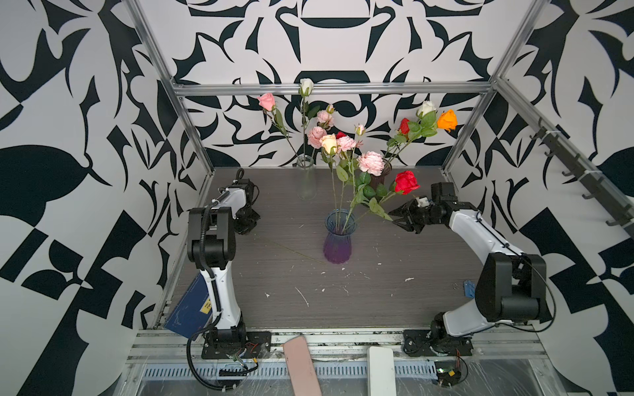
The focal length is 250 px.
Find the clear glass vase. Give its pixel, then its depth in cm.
(306, 175), 104.7 cm
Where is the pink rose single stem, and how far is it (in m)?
(276, 116), 0.891 m
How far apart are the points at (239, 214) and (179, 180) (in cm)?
37.3
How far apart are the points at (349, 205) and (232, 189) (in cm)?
36.2
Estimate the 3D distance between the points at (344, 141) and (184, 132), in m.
0.749
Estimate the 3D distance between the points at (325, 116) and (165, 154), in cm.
61.9
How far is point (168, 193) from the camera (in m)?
0.958
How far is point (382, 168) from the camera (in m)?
0.701
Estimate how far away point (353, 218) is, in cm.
79.9
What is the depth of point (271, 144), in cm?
118.8
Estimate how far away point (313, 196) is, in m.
1.128
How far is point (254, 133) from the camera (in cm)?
114.1
